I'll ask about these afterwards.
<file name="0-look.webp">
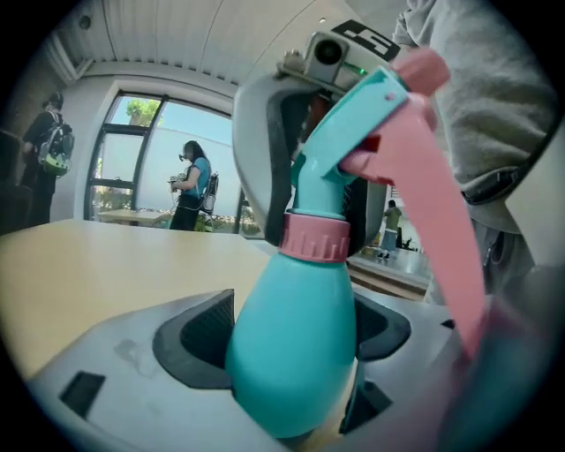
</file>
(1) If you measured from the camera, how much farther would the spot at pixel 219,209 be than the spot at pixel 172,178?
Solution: Roughly 1.0m
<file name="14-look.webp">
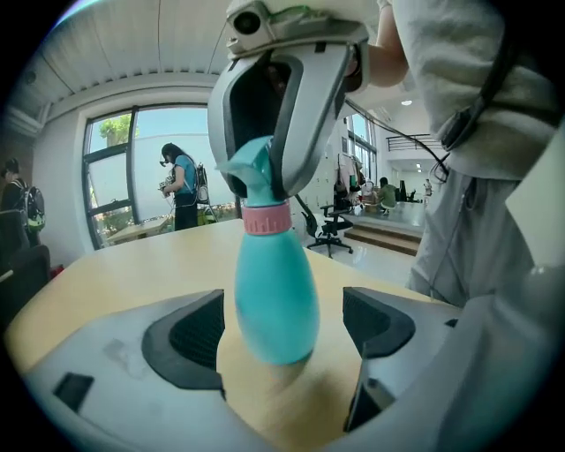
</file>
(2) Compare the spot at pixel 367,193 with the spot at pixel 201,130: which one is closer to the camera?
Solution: The spot at pixel 201,130
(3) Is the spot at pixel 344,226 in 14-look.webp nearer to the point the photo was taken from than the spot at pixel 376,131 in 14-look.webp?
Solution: Yes
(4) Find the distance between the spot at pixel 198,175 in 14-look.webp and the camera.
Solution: Roughly 1.2m
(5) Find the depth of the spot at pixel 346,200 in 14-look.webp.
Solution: Roughly 3.5m
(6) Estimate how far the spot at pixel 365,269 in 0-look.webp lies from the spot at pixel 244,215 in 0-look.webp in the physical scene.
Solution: Roughly 2.6m
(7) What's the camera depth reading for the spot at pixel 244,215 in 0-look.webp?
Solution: Roughly 2.4m
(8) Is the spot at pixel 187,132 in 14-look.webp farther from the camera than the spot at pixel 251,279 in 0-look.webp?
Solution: Yes
